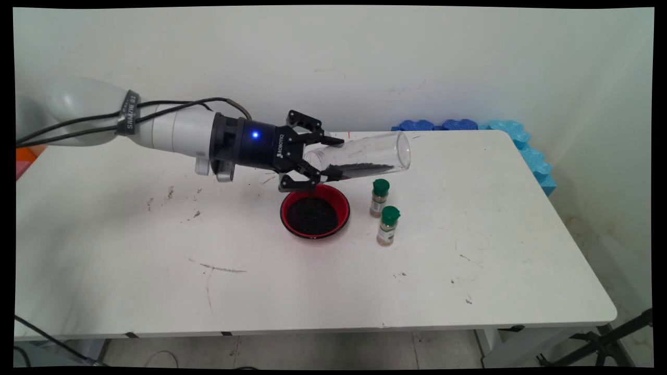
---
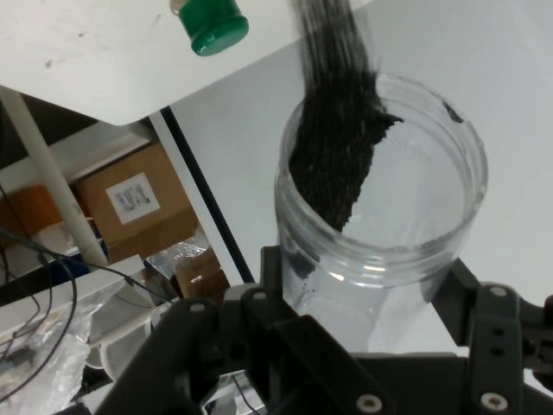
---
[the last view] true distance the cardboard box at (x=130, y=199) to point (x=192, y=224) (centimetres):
16.4
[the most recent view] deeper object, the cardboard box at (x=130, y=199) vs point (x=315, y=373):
cardboard box at (x=130, y=199)
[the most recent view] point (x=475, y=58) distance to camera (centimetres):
91.6
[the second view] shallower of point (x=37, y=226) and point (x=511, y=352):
point (x=511, y=352)
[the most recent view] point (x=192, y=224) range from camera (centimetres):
124.9
